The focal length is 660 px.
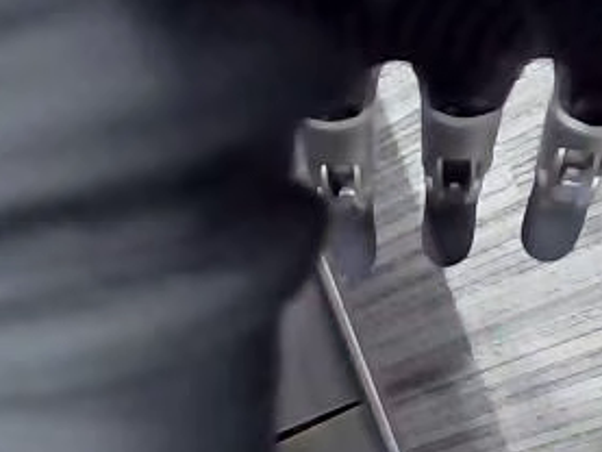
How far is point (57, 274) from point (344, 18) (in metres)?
0.033

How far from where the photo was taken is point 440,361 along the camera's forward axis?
0.638m

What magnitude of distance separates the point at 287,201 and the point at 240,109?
10 mm

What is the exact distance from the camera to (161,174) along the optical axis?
0.051 metres

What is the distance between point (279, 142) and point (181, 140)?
10 millimetres

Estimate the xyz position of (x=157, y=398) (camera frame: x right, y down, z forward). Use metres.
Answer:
(-0.012, 0.014, 0.056)

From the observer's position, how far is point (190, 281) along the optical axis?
0.179ft

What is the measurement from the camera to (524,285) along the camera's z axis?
590 mm

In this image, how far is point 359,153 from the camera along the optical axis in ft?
0.432

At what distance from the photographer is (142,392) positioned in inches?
2.18

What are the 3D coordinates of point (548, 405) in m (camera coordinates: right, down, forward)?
(0.231, 0.165, 0.577)

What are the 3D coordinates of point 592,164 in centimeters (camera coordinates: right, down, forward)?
(5.7, -1.3, 12.6)

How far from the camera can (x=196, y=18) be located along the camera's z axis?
4.9cm

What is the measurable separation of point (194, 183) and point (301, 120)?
0.043ft

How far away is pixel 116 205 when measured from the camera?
5.1cm

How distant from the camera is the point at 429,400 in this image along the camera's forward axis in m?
0.644

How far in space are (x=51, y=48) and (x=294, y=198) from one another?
0.075 feet
